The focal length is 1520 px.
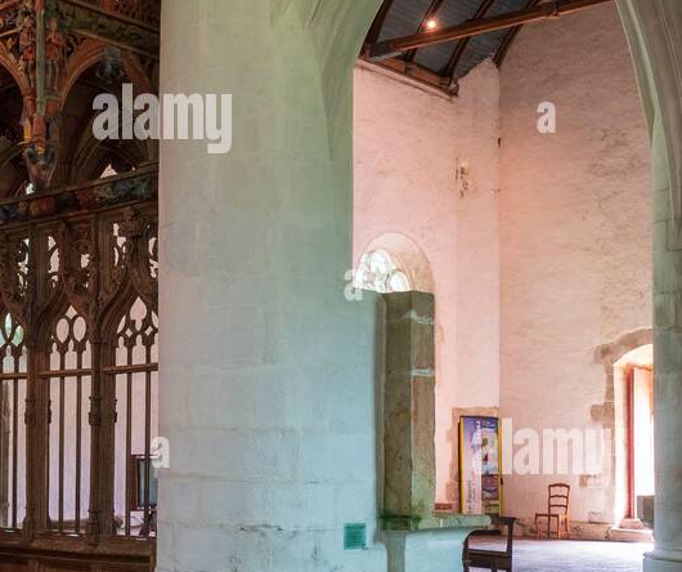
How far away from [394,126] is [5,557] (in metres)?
11.2

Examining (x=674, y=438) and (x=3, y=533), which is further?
(x=674, y=438)

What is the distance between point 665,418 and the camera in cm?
1132

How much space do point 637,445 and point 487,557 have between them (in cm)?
782

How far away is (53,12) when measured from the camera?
6955 mm

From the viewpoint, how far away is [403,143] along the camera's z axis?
19240 millimetres

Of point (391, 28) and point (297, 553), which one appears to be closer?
point (297, 553)

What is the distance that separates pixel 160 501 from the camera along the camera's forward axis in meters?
7.06

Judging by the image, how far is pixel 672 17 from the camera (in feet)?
35.8

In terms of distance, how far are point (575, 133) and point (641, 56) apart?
8.85 m

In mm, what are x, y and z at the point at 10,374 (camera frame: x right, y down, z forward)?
(-1956, 529, 8914)

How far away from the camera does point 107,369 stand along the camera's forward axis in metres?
8.26

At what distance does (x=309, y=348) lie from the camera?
22.6 ft

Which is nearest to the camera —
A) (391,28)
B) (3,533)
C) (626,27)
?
(3,533)

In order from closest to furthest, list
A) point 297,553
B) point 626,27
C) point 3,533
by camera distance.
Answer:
1. point 297,553
2. point 3,533
3. point 626,27

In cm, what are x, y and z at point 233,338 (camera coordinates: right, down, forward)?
(-48, 23, 683)

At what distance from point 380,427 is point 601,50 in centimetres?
1319

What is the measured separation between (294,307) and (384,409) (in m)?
0.80

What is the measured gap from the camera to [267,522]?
22.1ft

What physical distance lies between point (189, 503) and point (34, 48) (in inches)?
87.2

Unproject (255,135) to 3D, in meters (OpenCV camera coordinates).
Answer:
(-0.39, -0.68, 6.85)

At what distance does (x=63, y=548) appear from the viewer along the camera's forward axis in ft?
27.7

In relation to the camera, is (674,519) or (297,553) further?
(674,519)
